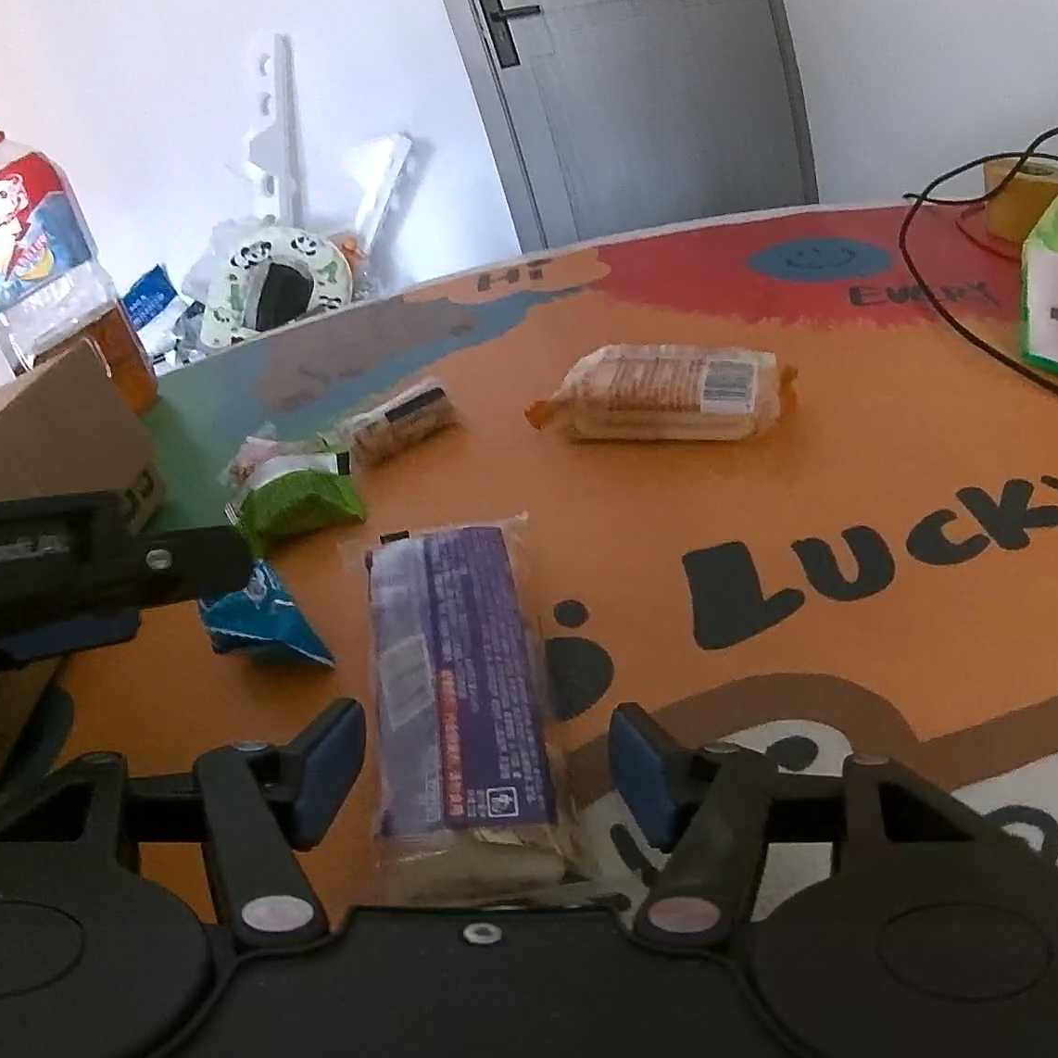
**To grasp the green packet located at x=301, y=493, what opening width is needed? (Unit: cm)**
3.4cm

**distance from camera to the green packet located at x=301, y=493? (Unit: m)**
0.274m

